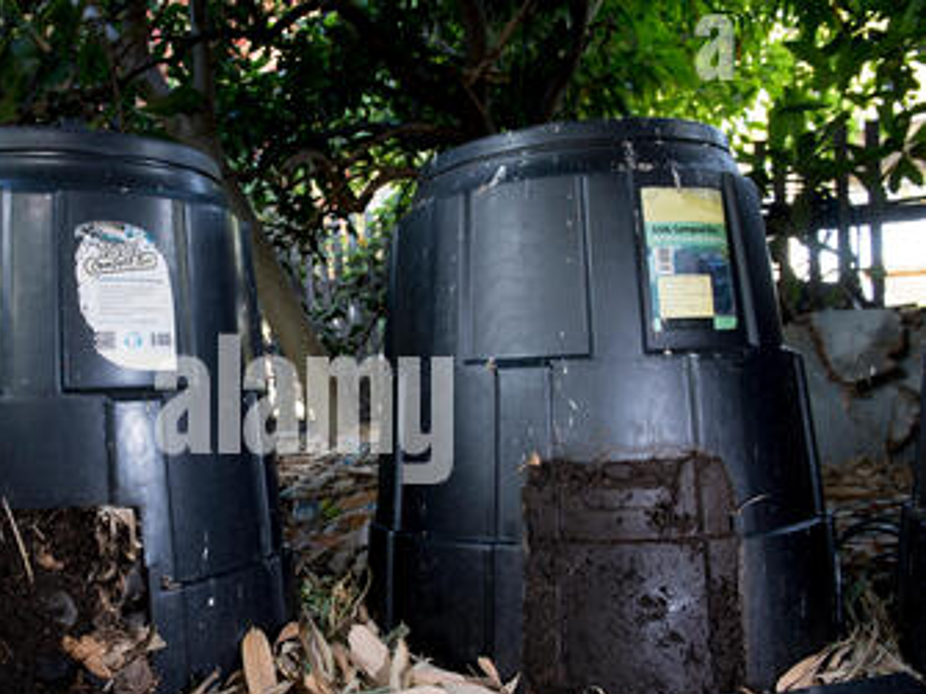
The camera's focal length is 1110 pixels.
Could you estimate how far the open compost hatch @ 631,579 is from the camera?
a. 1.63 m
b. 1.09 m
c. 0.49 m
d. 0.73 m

a.

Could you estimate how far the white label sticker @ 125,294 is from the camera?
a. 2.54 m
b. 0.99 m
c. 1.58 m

c.

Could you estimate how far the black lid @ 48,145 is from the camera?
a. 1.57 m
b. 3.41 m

a.

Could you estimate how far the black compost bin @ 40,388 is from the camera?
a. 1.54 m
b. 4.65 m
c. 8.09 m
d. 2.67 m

a.

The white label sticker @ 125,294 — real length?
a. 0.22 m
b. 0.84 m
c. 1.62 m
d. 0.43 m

a.

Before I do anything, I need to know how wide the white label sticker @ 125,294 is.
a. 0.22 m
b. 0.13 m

b.

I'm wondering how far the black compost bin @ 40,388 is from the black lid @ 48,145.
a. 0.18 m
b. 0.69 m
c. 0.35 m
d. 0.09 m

c.

